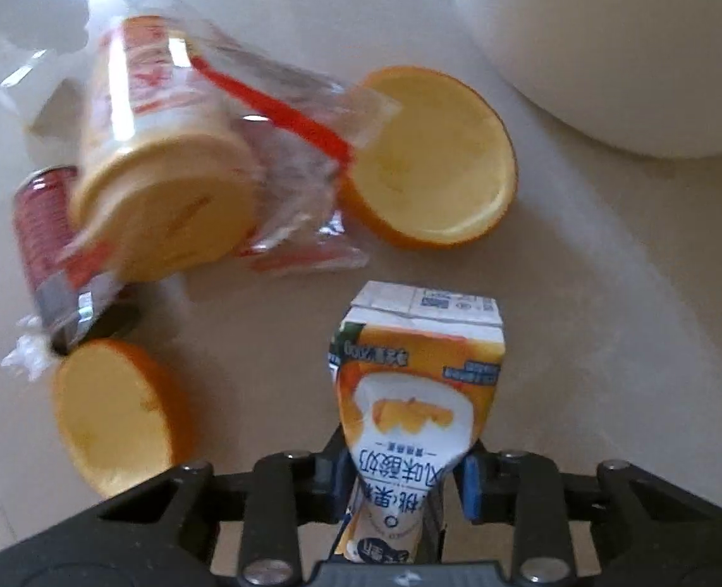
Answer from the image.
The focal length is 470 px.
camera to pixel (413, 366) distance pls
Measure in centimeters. About 10.7 cm
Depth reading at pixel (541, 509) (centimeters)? About 7.4 cm
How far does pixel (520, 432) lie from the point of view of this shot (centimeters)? About 21.5 cm
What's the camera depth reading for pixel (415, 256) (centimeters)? About 23.4 cm
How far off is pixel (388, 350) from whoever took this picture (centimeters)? About 10.8 cm
